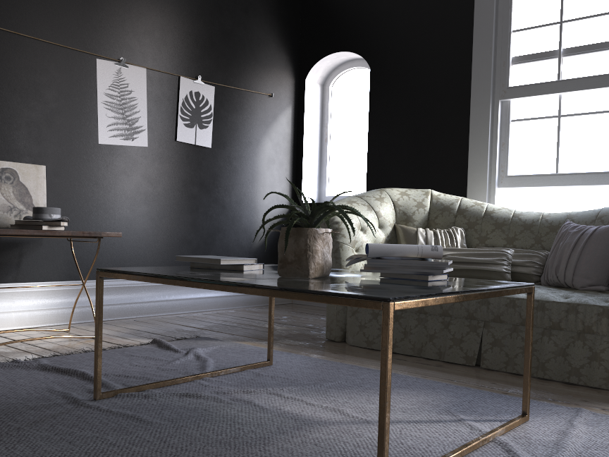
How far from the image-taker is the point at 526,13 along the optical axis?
5.13m

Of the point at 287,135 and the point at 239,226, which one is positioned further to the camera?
the point at 287,135

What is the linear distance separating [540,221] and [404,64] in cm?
223

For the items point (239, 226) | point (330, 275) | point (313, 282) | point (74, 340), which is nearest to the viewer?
point (313, 282)

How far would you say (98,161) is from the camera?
4.95 m

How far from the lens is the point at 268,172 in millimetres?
6441

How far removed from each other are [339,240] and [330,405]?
5.99ft

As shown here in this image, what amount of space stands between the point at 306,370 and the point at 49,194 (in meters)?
2.53

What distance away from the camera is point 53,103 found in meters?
4.66

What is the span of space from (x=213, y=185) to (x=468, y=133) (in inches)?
92.6

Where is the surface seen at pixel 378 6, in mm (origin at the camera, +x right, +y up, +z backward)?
(714, 2146, -6160)

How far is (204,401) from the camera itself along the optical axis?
2.64 m

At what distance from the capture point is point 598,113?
15.7 ft

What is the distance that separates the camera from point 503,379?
329cm

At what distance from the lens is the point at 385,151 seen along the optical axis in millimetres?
6054

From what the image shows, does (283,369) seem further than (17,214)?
No

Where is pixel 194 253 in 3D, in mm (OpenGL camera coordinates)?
(-1008, -230, -5704)

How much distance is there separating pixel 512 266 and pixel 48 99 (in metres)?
3.53

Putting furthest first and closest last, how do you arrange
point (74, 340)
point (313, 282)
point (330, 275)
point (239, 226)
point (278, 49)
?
1. point (278, 49)
2. point (239, 226)
3. point (74, 340)
4. point (330, 275)
5. point (313, 282)

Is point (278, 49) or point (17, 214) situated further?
point (278, 49)

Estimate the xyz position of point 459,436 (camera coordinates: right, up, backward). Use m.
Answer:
(0.57, -0.77, -2.27)

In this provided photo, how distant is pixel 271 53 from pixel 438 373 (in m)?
4.14

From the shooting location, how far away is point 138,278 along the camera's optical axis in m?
2.43
